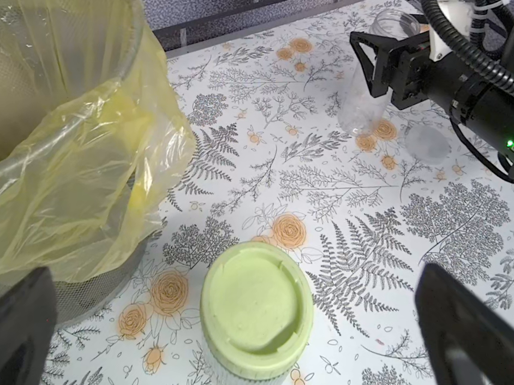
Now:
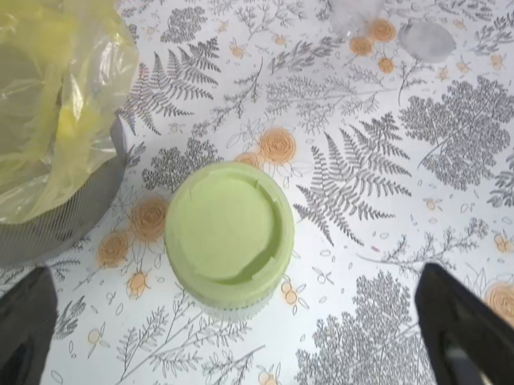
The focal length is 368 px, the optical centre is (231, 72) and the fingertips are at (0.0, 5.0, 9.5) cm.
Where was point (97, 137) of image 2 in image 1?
[150, 210]
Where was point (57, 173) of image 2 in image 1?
[121, 239]
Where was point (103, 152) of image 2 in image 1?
[151, 224]
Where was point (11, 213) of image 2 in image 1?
[72, 273]
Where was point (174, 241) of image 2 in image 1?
[210, 308]
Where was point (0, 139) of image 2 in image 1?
[87, 206]
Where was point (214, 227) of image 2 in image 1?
[243, 299]
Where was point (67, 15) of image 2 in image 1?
[146, 110]
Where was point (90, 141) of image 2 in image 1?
[144, 213]
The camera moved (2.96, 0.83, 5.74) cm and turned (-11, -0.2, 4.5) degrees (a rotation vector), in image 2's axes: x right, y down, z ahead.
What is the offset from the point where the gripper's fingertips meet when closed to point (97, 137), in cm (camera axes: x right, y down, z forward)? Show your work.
Match in image 1: (150, 210)
Lens distortion: small
With the camera's turn undone = (150, 210) rotated by (11, 0.2, -4.5) degrees = (163, 139)
Shift in x = 163 - 97 = 66 px
Pixels from centre = 163 - 231 = -68 px
Depth = (focal length * move right - pixels from centre * move ahead) / shift = (368 * 2.96 - (-68) * 5.74) / 66 = (1089.28 - (-390.32)) / 66 = 1479.6 / 66 = 22.4 cm
Right of the camera ~ -8.1 cm
Down from the camera ~ 3.7 cm
Offset = (right, down, depth) - fingertips = (-8.1, 3.7, 22.4) - (0.0, 5.0, 9.5) = (-8.1, -1.3, 12.9) cm
If I closed now, would that point be between the fingertips? no
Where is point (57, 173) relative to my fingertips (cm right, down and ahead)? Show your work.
Match in image 1: (121, 239)
Lens distortion: small
With the camera's turn undone = (121, 239) rotated by (11, 0.2, -4.5) degrees = (139, 167)
Shift in x = 139 - 57 = 82 px
Pixels from centre = 139 - 231 = -92 px
Depth = (focal length * move right - pixels from centre * move ahead) / shift = (368 * 2.96 - (-92) * 5.74) / 82 = (1089.28 - (-528.08)) / 82 = 1617.36 / 82 = 19.7 cm
Right of the camera ~ -9.4 cm
Down from the camera ~ 5.1 cm
Offset = (right, down, depth) - fingertips = (-9.4, 5.1, 19.7) - (0.0, 5.0, 9.5) = (-9.4, 0.1, 10.2) cm
If I closed now, would that point be between the fingertips? no
